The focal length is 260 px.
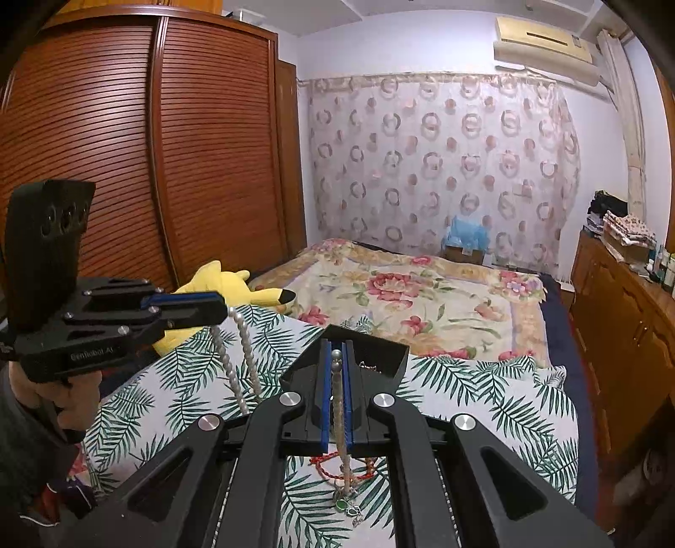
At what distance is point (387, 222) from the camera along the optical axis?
84.28 inches

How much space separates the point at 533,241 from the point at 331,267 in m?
1.555

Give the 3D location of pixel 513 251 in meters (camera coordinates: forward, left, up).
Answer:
(1.666, -1.370, 0.258)

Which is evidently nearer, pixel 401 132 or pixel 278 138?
pixel 278 138

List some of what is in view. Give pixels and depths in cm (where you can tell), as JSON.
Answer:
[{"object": "green pendant", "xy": [343, 504], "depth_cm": 20.0}, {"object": "red bracelet", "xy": [327, 466]}, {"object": "floral cover", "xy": [422, 295], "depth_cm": 111.0}, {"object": "beige bead necklace", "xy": [338, 401]}]

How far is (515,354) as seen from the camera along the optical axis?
0.704 metres

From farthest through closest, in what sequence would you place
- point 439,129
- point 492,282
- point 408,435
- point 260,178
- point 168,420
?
point 439,129, point 260,178, point 492,282, point 168,420, point 408,435

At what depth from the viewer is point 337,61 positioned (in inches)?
65.85

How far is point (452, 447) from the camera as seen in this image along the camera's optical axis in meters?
0.059

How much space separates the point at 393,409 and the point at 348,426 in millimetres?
15

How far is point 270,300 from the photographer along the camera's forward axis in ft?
2.899

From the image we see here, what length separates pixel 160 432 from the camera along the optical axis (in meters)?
0.267

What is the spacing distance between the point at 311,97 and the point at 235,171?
1465 millimetres

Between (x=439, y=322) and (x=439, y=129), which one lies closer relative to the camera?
(x=439, y=322)

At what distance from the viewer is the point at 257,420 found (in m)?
0.067

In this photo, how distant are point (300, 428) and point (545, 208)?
2.139m

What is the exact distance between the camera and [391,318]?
3.145 feet

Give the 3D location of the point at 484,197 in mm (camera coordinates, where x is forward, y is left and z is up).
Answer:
(1673, -1132, 669)
